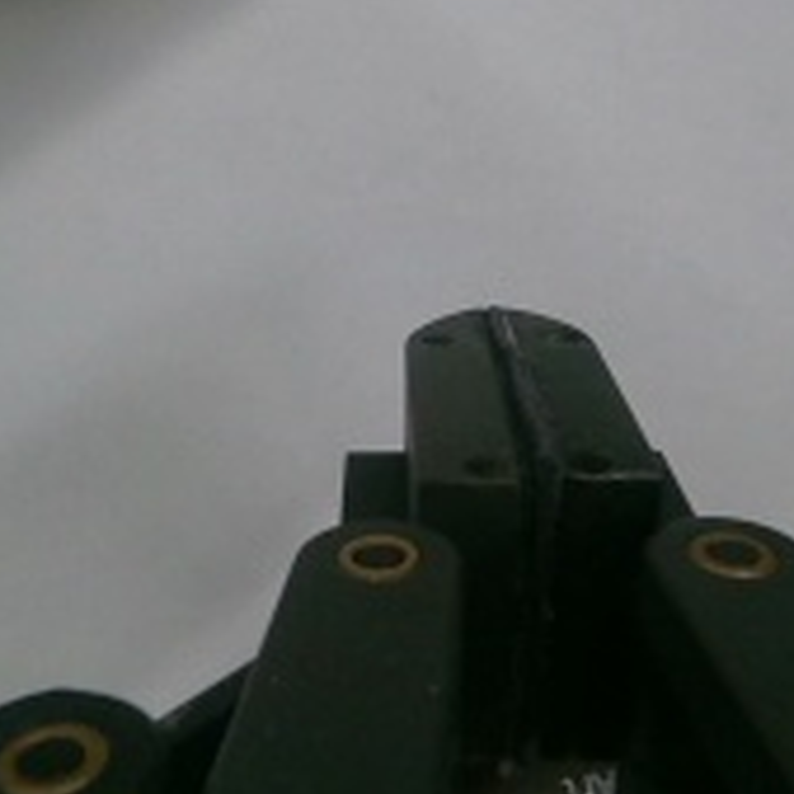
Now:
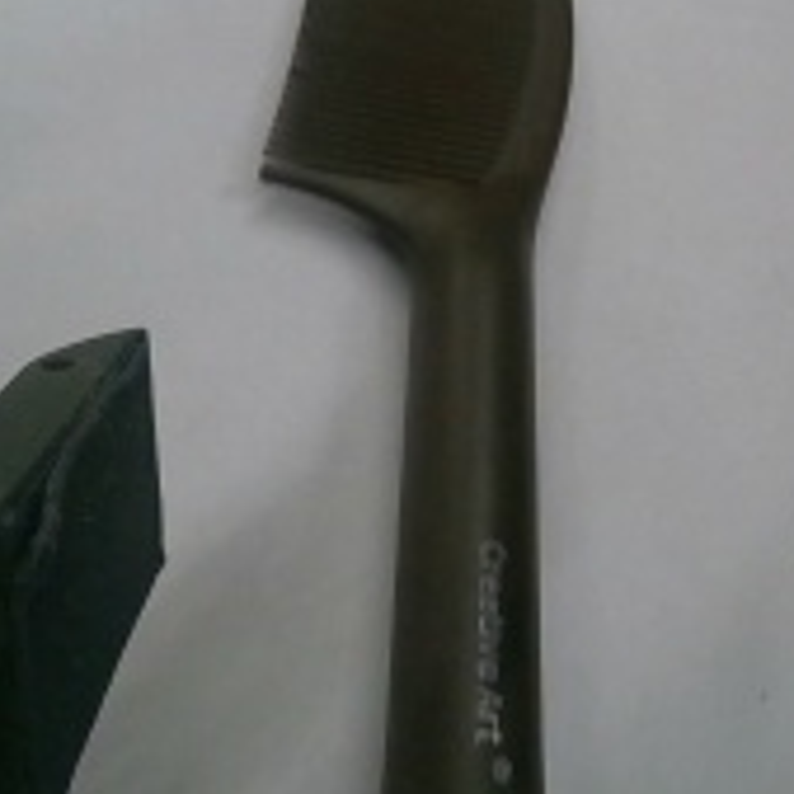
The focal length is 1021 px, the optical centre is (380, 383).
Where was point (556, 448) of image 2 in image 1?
out of view
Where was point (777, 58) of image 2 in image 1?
out of view
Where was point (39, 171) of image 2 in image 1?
hidden
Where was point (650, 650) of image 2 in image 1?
out of view
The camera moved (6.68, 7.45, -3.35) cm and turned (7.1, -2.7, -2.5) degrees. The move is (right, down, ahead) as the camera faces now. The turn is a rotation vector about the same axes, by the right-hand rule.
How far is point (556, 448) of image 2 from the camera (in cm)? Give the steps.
Match in image 1: out of view, so can't triangulate
Depth by eye ~ 16.1 cm
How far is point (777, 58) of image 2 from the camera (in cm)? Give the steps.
Match in image 1: out of view, so can't triangulate
Depth by eye ~ 22.3 cm
